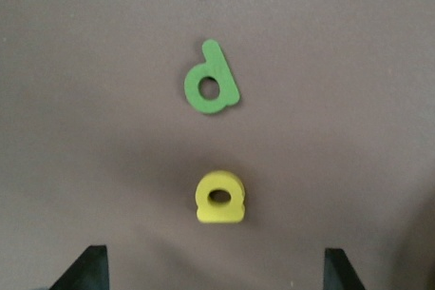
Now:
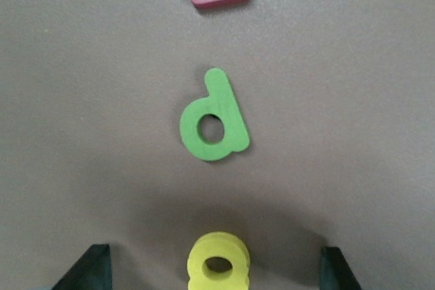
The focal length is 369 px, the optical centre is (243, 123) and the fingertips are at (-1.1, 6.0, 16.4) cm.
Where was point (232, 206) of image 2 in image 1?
[229, 148]
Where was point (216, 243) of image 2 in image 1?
[217, 179]
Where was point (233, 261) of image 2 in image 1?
[231, 192]
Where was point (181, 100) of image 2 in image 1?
[184, 66]
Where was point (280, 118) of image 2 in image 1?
[263, 77]
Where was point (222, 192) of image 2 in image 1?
[220, 138]
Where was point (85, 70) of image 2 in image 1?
[105, 46]
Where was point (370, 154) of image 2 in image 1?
[337, 103]
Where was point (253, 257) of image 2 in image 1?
[247, 187]
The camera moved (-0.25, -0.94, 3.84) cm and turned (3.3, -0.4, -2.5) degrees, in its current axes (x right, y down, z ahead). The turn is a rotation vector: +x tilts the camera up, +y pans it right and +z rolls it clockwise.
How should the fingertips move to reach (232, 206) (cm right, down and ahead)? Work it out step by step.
Match in image 1: (229, 148)
Lens distortion: small
Corrected for the turn = (229, 148) rotated by (-3.3, 0.4, 2.5) degrees = (230, 169)
Shift in y = 169 - 206 = -37 px
Pixels from centre = 169 - 123 = 46 px
Depth = (focal length × move down - pixels from centre × move ahead) / shift = (369 × (-0.94) - 46 × 3.84) / (-37) = (-346.86 - 176.64) / (-37) = -523.5 / (-37) = 14.1 cm
Right of the camera = (x - centre x) × depth / focal length = (232 - 243) × 14.1 / 369 = -0.4 cm
Down from the camera = (y - centre y) × depth / focal length = (206 - 123) × 14.1 / 369 = 3.2 cm
From the fingertips = (right, down, depth) - fingertips = (-0.4, 3.2, 14.1) - (-1.1, 6.0, 16.4) = (0.7, -2.8, -2.3) cm
Between the fingers? no
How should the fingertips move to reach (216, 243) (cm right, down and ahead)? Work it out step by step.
Match in image 1: (217, 179)
Lens distortion: small
Corrected for the turn = (217, 179) rotated by (-3.3, 0.4, 2.5) degrees = (216, 200)
Shift in y = 200 - 243 = -43 px
Pixels from centre = 200 - 123 = 77 px
Depth = (focal length × move down - pixels from centre × move ahead) / shift = (369 × (-0.94) - 77 × 3.84) / (-43) = (-346.86 - 295.68) / (-43) = -642.54 / (-43) = 14.9 cm
Right of the camera = (x - centre x) × depth / focal length = (216 - 243) × 14.9 / 369 = -1.1 cm
Down from the camera = (y - centre y) × depth / focal length = (243 - 123) × 14.9 / 369 = 4.8 cm
From the fingertips = (right, down, depth) - fingertips = (-1.1, 4.8, 14.9) - (-1.1, 6.0, 16.4) = (0.0, -1.2, -1.5) cm
Between the fingers? maybe
